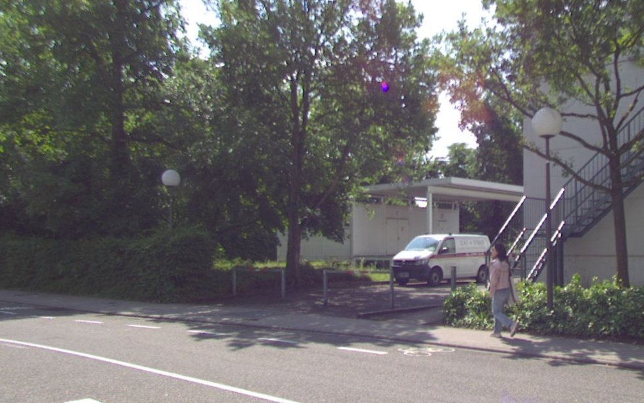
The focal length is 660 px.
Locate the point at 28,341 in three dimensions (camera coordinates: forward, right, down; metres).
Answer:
(12.13, -5.04, 2.39)

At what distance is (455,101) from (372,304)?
19.7ft

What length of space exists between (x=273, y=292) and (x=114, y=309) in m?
5.00

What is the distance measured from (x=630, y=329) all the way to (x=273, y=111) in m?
15.9

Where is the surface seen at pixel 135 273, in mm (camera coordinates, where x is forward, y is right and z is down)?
(21358, -5728, 2186)

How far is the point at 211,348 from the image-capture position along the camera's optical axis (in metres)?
10.7

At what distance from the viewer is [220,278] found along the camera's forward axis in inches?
914

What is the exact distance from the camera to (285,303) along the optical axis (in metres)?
18.4

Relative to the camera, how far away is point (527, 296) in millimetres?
10577

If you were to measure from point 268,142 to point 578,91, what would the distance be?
838 centimetres

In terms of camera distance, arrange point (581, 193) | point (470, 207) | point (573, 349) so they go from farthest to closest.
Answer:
point (470, 207), point (581, 193), point (573, 349)

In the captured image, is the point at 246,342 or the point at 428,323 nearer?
the point at 246,342

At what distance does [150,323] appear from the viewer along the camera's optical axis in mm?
15307

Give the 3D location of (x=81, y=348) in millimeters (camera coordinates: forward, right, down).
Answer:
(11006, -3786, 2294)

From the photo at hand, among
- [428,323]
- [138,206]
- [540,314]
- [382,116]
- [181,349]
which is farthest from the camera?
[138,206]

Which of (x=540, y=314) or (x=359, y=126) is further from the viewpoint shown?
(x=359, y=126)

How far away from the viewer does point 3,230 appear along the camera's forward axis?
120 feet

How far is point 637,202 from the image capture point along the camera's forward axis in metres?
16.4

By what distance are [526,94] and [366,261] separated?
23.0 m

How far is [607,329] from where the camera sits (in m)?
10.1

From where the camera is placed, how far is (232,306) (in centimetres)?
1855

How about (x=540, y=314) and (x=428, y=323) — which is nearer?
(x=540, y=314)

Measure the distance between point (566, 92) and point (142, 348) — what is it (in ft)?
34.6
